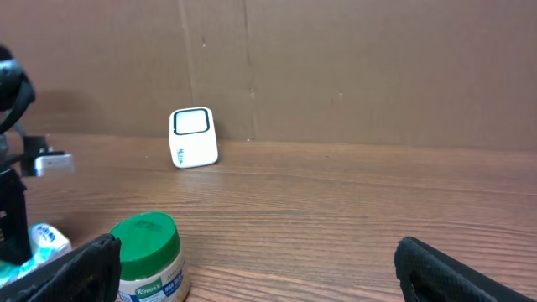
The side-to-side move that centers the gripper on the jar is 0.101 meters left.
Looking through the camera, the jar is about 0.241 meters away.
